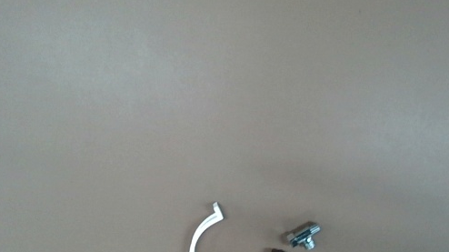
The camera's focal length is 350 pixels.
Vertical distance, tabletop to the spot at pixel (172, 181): 0.0 cm
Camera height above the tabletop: 61.4 cm
